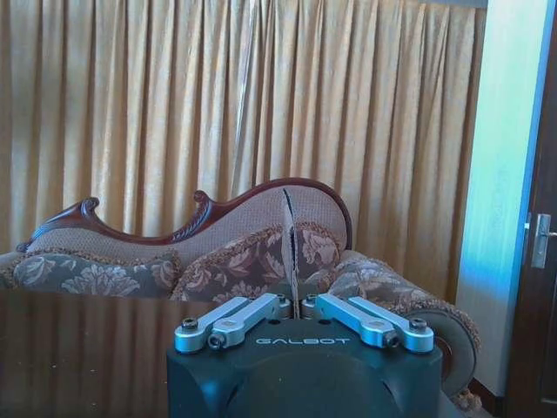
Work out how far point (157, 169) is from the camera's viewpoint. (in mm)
2260 mm
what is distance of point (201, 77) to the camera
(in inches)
89.1 in
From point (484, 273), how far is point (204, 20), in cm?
228.8 cm
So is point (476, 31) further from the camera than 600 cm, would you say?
no
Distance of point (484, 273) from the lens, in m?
1.806 m
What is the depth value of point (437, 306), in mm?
973 mm
